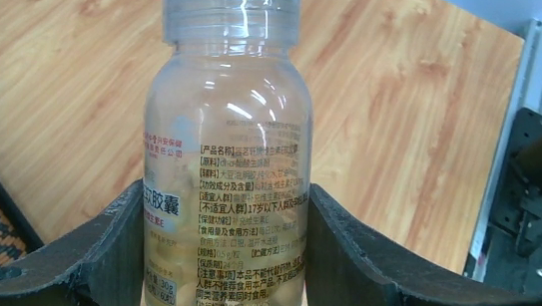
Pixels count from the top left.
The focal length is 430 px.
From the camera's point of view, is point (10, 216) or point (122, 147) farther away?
Point (122, 147).
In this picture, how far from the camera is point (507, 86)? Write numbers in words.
Sixty-five centimetres.
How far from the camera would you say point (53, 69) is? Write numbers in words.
Forty-nine centimetres.
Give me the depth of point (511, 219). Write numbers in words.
Fifty-three centimetres.
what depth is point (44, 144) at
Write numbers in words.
Forty-four centimetres.
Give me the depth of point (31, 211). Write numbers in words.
Forty-one centimetres.
